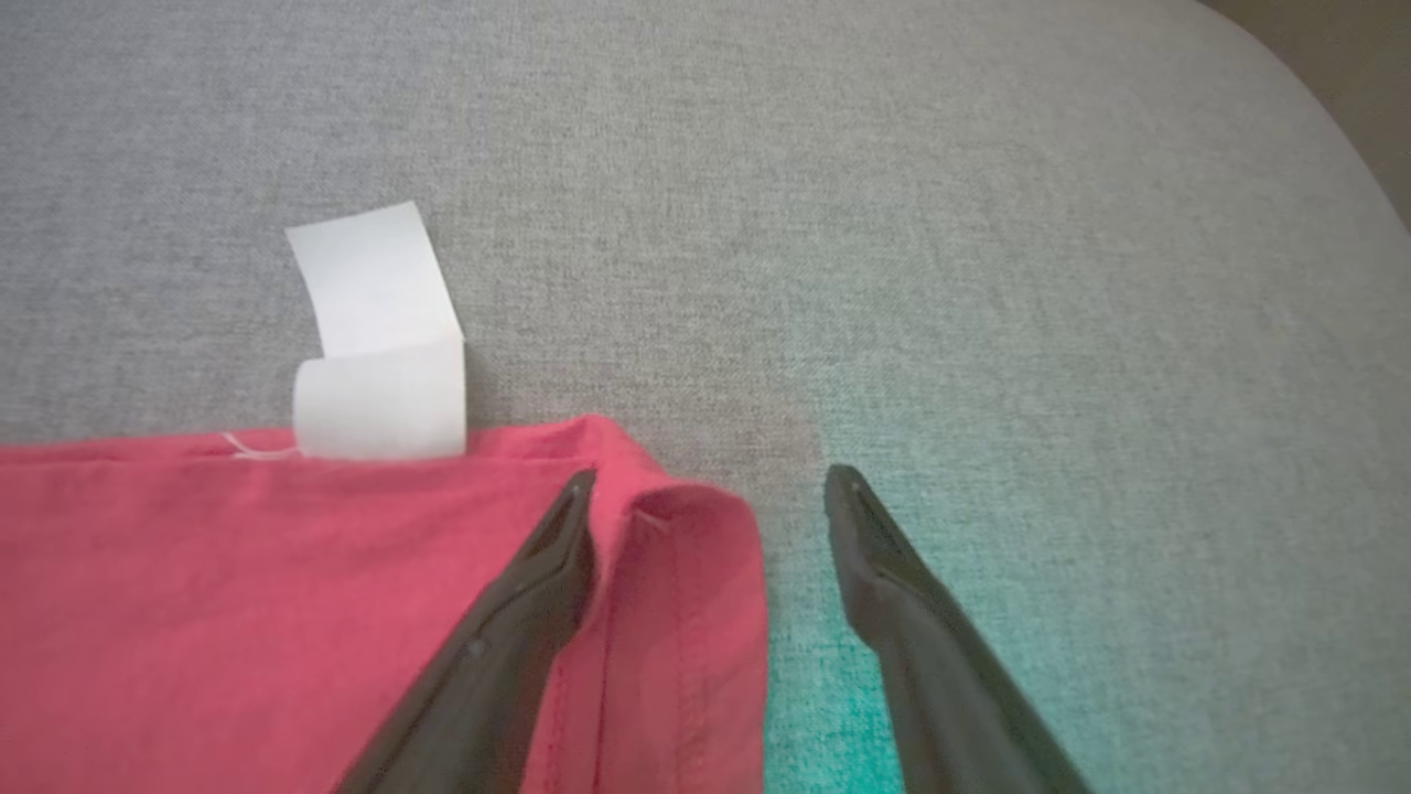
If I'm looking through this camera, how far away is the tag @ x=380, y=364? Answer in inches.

Around 3.9 in.

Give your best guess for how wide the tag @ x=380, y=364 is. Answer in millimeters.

Around 27 mm.

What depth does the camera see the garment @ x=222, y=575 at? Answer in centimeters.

Around 8.7 cm.

